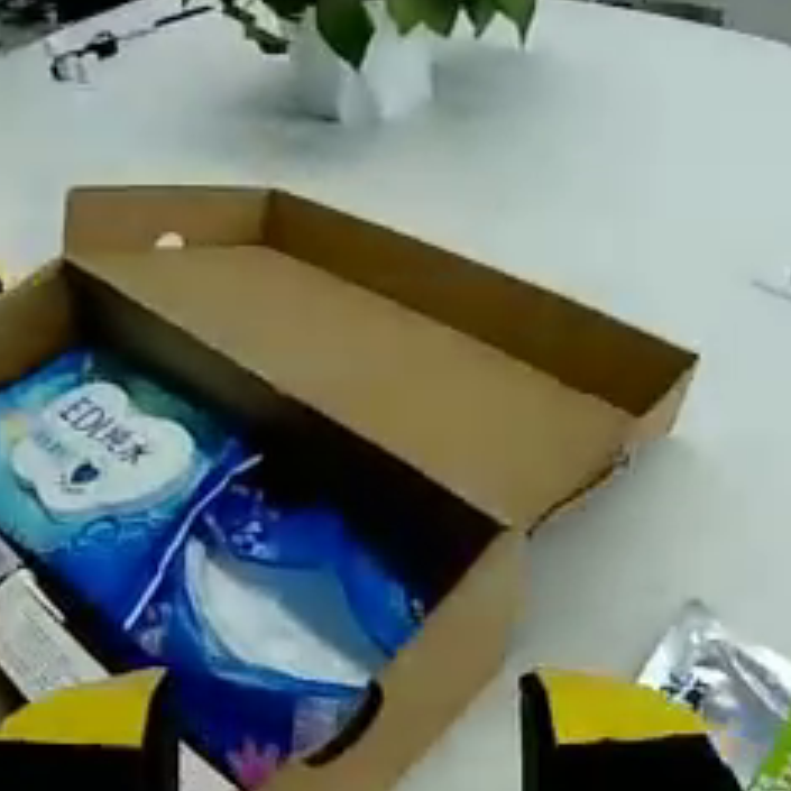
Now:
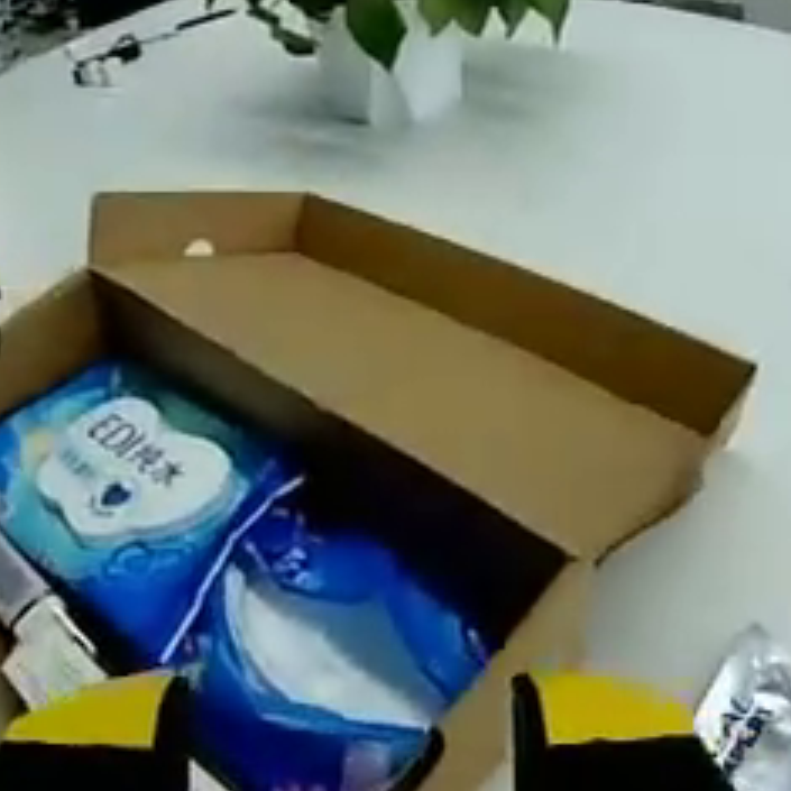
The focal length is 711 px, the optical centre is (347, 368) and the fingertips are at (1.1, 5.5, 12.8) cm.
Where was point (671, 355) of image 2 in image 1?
[613, 343]
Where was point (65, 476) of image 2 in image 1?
[38, 456]
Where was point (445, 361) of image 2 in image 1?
[400, 349]
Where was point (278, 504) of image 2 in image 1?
[237, 480]
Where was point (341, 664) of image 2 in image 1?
[294, 629]
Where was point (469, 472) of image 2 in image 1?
[416, 452]
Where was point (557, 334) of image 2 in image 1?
[504, 324]
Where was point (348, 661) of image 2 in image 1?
[300, 625]
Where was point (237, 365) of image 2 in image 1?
[203, 351]
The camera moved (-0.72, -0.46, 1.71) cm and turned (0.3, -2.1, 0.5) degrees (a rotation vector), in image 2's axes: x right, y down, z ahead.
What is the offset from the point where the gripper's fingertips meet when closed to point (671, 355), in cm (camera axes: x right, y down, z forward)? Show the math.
Same point in image 1: (613, 343)
Lens distortion: too large to triangulate
Estimated depth ≈ 30.0 cm
Right of the camera ≈ 14.7 cm
Down from the camera ≈ -0.6 cm
From the fingertips = (right, down, depth) - fingertips = (14.7, -0.6, 30.0) - (1.1, 5.5, 12.8) = (13.6, -6.1, 17.2) cm
Between the fingers? no
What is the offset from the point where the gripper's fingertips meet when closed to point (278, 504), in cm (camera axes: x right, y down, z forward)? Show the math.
Same point in image 1: (237, 480)
Lens distortion: small
Without the rotation = (237, 480) rotated by (-0.3, 2.1, -0.5) degrees = (264, 484)
Shift in y = 484 - 504 = -20 px
Pixels from centre = 484 - 368 = 116 px
Depth = (focal length × move down - pixels from centre × move ahead) / shift = (711 × (-0.46) - 116 × 1.71) / (-20) = (-327.06 - 198.36) / (-20) = -525.42 / (-20) = 26.3 cm
Right of the camera = (x - centre x) × depth / focal length = (278 - 347) × 26.3 / 711 = -2.6 cm
Down from the camera = (y - centre y) × depth / focal length = (504 - 368) × 26.3 / 711 = 5.0 cm
From the fingertips = (right, down, depth) - fingertips = (-2.6, 5.0, 26.3) - (1.1, 5.5, 12.8) = (-3.7, -0.5, 13.5) cm
Between the fingers? no
